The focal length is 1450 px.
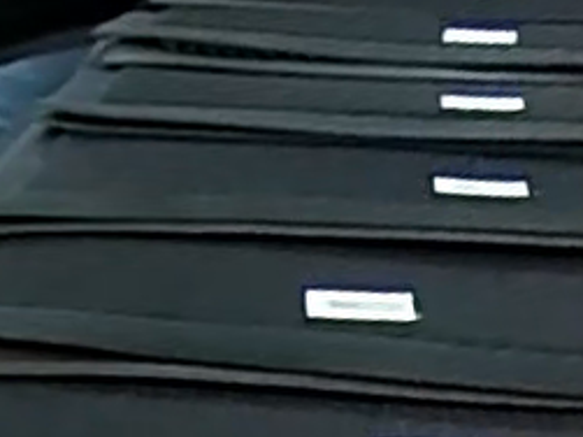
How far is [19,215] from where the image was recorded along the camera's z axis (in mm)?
737

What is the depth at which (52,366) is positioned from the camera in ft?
2.070

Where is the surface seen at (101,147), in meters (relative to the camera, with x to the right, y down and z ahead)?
(-0.109, -0.040, 0.823)

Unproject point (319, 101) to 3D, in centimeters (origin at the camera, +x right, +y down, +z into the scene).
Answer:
(1.7, -7.2, 88.0)

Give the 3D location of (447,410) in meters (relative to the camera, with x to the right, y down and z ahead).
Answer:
(0.066, 0.081, 0.612)

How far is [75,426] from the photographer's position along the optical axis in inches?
23.31

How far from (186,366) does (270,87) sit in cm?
30.3

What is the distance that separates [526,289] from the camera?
2.232ft

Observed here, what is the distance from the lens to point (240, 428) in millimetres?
594

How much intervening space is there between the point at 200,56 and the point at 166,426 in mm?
397

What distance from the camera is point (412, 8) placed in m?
0.992

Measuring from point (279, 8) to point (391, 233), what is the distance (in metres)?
0.335

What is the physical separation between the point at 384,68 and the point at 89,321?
347 mm

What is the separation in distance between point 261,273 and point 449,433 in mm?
142

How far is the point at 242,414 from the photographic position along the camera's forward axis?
0.605 m

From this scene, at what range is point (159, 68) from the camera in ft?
3.034

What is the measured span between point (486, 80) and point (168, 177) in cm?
23.7

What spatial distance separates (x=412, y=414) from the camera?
61.1 centimetres
